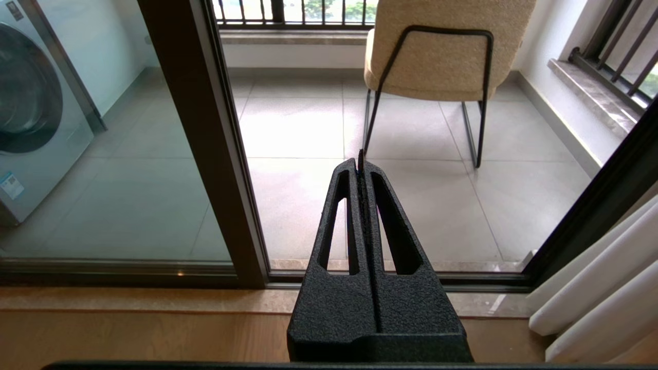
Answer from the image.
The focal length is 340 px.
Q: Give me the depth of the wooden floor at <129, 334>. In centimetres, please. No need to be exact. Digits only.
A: 106
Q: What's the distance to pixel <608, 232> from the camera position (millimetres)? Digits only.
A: 791
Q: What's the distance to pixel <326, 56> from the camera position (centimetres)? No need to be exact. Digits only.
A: 218
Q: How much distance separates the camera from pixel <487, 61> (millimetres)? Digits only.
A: 1277
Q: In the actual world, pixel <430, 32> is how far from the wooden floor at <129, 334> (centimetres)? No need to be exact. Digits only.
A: 145
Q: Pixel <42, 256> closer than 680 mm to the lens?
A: No.
